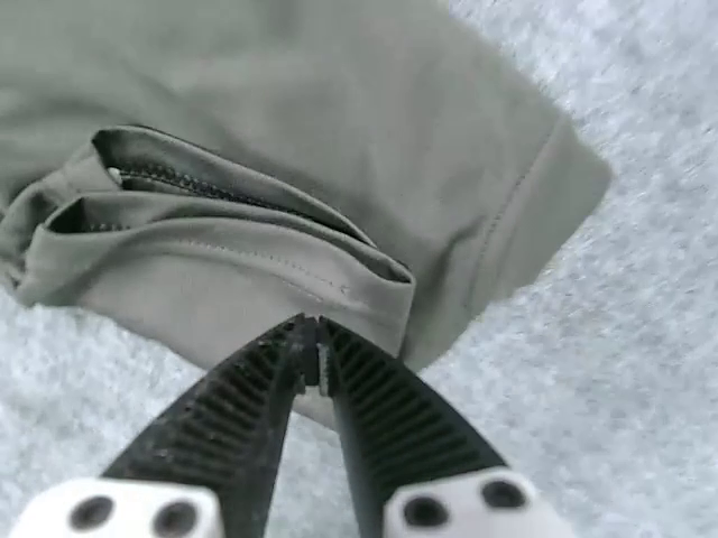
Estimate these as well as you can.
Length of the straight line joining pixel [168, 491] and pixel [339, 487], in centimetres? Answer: 15.9 cm.
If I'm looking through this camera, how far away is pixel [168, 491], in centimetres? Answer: 7.6 cm.
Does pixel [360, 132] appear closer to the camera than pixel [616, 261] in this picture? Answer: Yes.
